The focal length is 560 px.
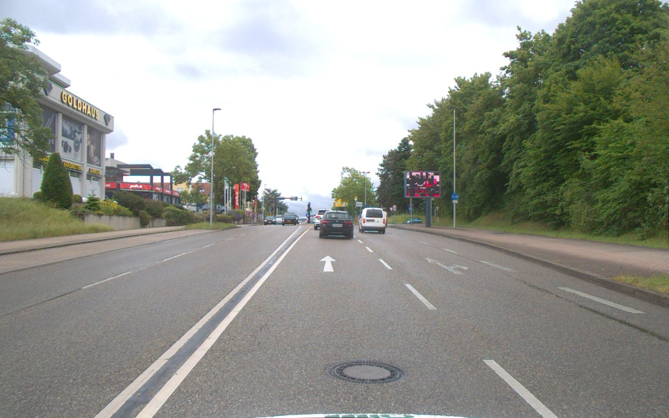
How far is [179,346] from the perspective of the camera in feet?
20.5

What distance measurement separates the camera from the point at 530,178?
3801 centimetres

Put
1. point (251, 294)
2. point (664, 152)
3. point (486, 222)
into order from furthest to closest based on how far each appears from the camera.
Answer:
point (486, 222)
point (664, 152)
point (251, 294)

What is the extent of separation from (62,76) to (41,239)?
2873 cm

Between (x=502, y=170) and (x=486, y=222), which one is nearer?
(x=502, y=170)

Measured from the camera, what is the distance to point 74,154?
162 feet

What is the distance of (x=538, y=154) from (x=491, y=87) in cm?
1413

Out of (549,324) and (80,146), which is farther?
(80,146)

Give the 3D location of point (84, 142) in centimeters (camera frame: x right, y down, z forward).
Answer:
(-2335, -545, 5135)

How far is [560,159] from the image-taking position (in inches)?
1343

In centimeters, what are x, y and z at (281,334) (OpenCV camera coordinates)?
(-73, 153, 699)

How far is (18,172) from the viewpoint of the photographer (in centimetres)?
4061

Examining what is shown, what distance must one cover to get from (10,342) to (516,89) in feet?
136

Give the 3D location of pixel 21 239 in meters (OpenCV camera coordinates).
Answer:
(-14.45, 1.47, 25.54)

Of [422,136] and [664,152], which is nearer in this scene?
[664,152]

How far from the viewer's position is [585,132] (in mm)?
32075

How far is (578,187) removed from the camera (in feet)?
104

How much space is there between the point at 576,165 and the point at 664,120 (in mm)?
10863

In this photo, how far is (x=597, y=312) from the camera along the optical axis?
9149mm

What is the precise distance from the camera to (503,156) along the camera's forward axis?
4822cm

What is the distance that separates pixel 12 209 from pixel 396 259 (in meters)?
23.2

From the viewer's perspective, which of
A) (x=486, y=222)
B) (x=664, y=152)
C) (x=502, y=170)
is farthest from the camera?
(x=486, y=222)

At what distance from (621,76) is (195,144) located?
3569 centimetres
